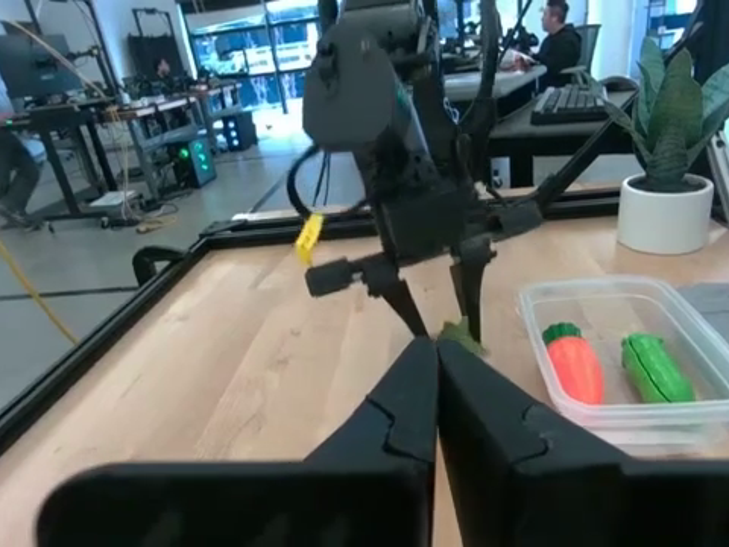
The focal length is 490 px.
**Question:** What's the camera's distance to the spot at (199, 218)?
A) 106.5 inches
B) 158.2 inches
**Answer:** B) 158.2 inches

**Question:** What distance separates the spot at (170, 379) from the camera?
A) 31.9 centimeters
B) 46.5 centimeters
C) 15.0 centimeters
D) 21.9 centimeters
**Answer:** B) 46.5 centimeters

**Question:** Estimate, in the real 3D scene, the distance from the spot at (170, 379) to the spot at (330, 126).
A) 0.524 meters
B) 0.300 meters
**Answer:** B) 0.300 meters

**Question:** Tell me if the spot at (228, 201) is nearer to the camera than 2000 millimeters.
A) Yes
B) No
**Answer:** B) No

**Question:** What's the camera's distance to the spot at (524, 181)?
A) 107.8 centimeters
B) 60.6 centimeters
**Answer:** A) 107.8 centimeters

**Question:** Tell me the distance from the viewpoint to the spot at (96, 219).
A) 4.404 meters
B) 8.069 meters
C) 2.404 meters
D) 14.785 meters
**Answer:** A) 4.404 meters

